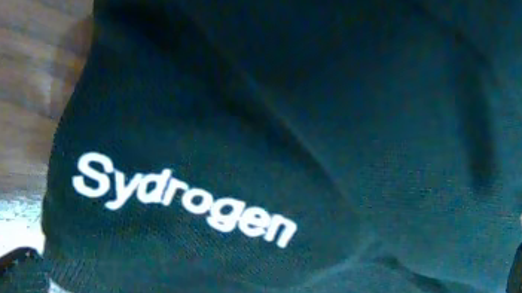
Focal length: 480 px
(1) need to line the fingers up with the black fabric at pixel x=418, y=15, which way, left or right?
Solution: right
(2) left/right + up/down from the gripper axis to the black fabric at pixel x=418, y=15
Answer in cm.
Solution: 3.7 right; 3.9 up
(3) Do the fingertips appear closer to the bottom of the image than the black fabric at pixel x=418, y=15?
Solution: yes
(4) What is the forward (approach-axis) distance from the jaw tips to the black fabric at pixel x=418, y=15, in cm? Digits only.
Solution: 4.4
